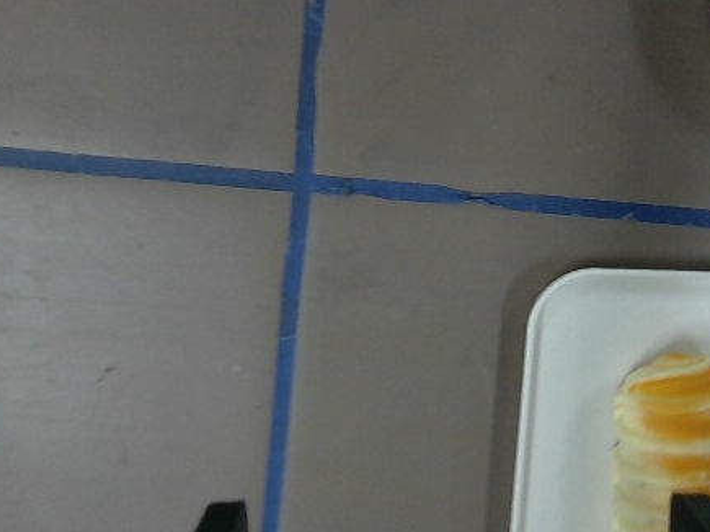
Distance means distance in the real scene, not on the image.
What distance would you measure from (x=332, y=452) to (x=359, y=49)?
218mm

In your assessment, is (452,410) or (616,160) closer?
(616,160)

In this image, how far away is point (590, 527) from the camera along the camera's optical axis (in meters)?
0.432

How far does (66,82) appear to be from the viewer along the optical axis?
1.272 ft

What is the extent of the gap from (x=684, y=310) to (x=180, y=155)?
28.2 cm

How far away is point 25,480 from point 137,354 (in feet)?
0.315

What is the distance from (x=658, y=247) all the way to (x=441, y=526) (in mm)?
198

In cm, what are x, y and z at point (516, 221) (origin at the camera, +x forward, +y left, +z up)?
(40.0, -8.6, 2.4)

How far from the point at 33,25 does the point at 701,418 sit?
389 millimetres

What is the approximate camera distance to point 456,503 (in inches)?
17.00

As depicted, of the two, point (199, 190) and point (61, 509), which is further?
point (61, 509)

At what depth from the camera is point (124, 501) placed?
43.1cm

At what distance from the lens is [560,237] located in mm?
402

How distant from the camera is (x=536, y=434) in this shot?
42.2 cm

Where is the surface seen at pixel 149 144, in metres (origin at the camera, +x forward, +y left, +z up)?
(0.394, 0.105, 0.062)

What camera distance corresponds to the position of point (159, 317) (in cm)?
41.1

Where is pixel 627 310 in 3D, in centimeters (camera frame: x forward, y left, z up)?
(40.8, -14.9, -2.5)

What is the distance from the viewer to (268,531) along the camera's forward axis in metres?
0.435

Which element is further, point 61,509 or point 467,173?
point 61,509

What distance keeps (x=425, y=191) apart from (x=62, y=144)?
0.187 meters

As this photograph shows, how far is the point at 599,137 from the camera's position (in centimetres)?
39.1
